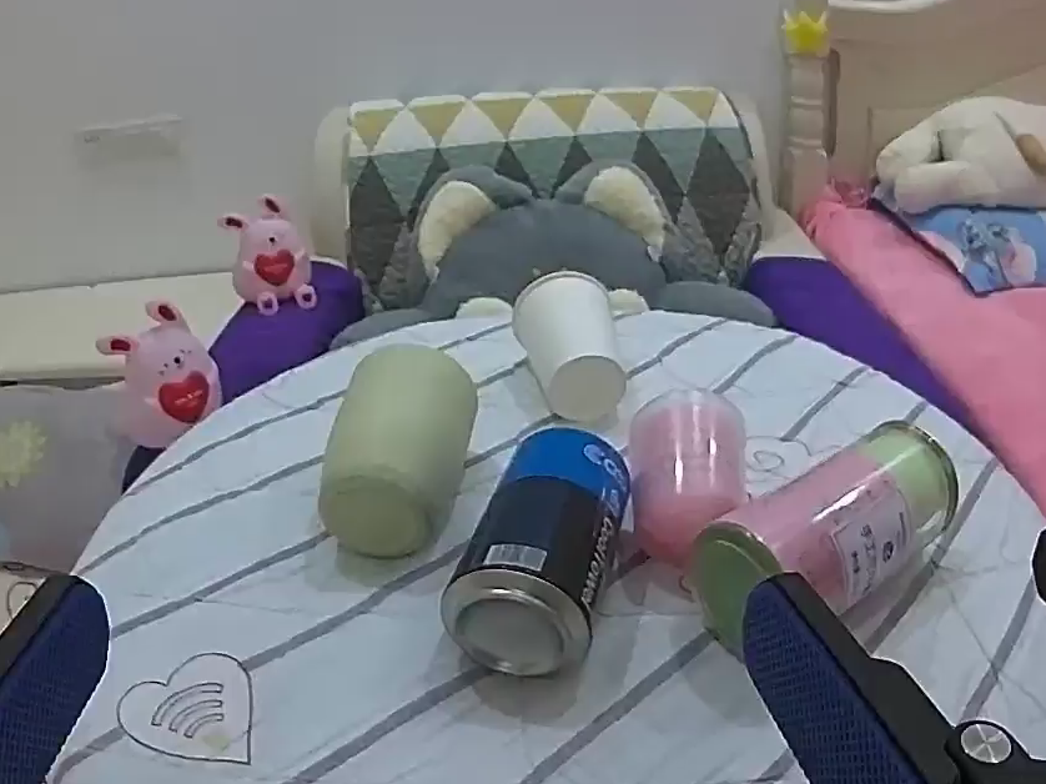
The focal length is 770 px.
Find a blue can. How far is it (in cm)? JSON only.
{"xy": [531, 576], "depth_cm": 28.6}
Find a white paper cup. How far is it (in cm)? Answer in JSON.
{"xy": [564, 328], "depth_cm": 48.6}
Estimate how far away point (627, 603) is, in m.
0.342
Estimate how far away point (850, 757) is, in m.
0.073
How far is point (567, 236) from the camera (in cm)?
105.1
